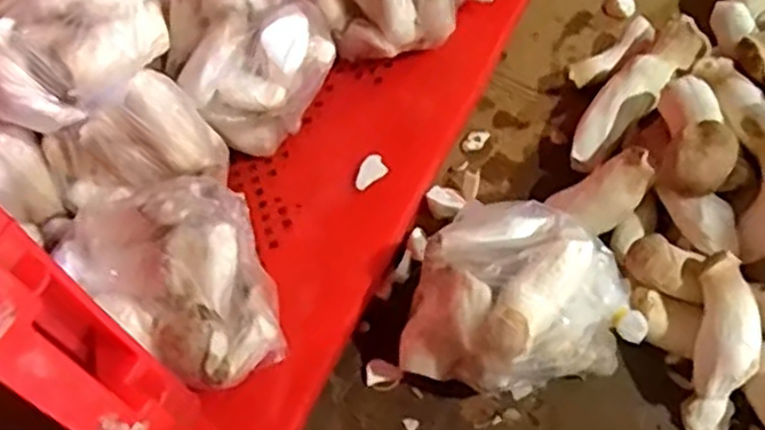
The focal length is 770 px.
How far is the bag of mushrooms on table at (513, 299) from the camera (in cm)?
52.7
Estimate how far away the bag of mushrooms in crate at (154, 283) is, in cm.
53.2
